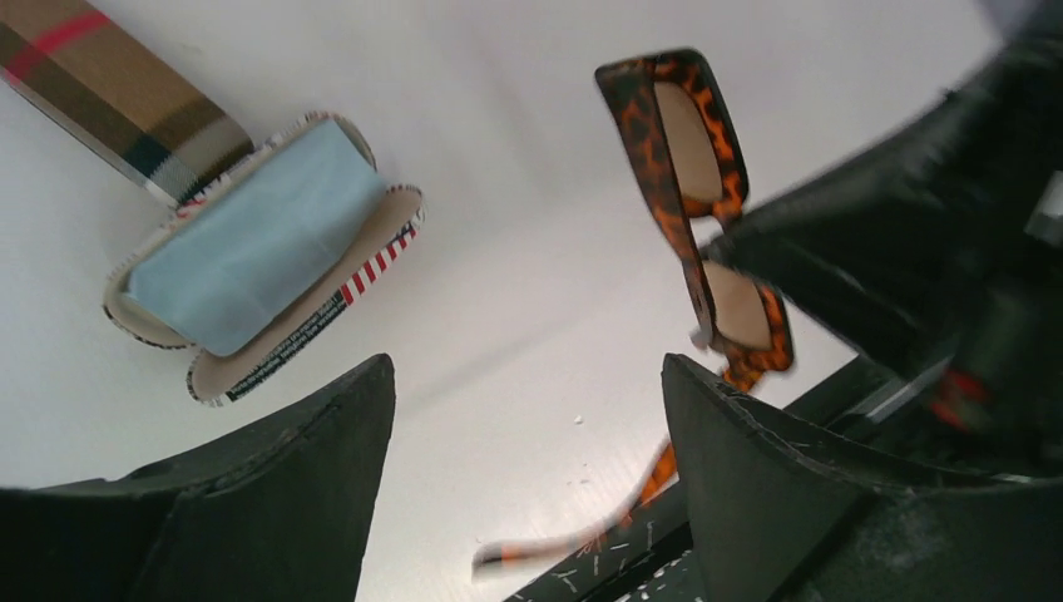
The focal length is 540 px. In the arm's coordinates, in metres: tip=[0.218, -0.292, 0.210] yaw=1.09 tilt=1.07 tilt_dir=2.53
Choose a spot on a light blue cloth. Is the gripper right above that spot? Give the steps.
Light blue cloth: at (227, 275)
Spot straight below the gripper: (456, 386)
Error right in the picture ~ -0.129 m
Error up in the picture ~ 0.059 m
Picture right, in the arm's axes = (cos(yaw), sin(yaw)) = (cos(1.09), sin(1.09)) = (0.462, 0.887)
Picture up, in the arm's axes = (-sin(yaw), cos(yaw)) = (-0.887, 0.462)
Move = error right * picture right + error up * picture up = -0.129 * (0.462, 0.887) + 0.059 * (-0.887, 0.462) = (-0.112, -0.087) m
Goal = tip + move = (0.218, -0.292) + (-0.112, -0.087) = (0.106, -0.379) m
Length of the move = sqrt((-0.112)**2 + (-0.087)**2) = 0.142 m
Lined up (within 0.02 m)? 0.142 >= 0.02, so no
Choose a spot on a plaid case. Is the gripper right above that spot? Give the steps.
Plaid case: at (79, 68)
Spot straight below the gripper: (456, 386)
Error right in the picture ~ -0.201 m
Error up in the picture ~ 0.160 m
Picture right, in the arm's axes = (cos(yaw), sin(yaw)) = (cos(1.09), sin(1.09)) = (0.462, 0.887)
Picture up, in the arm's axes = (-sin(yaw), cos(yaw)) = (-0.887, 0.462)
Move = error right * picture right + error up * picture up = -0.201 * (0.462, 0.887) + 0.160 * (-0.887, 0.462) = (-0.235, -0.104) m
Goal = tip + move = (0.218, -0.292) + (-0.235, -0.104) = (-0.017, -0.396) m
Length of the move = sqrt((-0.235)**2 + (-0.104)**2) = 0.257 m
Lined up (within 0.02 m)? 0.257 >= 0.02, so no
